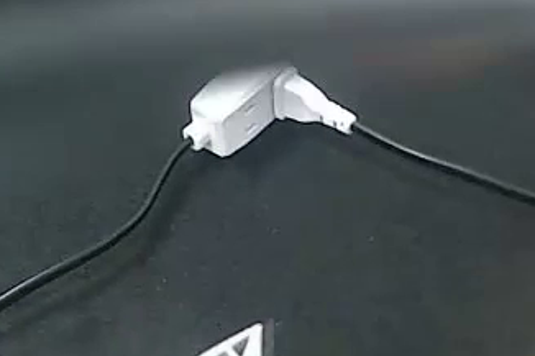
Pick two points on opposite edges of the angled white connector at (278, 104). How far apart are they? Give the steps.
True span ≈ 6.1 cm
Edges: (191, 121), (326, 95)
Span in pixels = √((326 − 191)² + (121 − 95)²) = 137 px
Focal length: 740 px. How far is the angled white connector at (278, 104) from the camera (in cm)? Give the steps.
Distance from the camera = focal length × true span / span in pixels = 740 × 6.1 / 137 = 32.9 cm
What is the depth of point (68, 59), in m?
0.369
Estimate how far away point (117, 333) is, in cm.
26.9
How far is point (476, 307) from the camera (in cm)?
28.5
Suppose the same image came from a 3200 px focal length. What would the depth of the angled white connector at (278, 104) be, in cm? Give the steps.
Distance from the camera = focal length × true span / span in pixels = 3200 × 6.1 / 137 = 142.5 cm
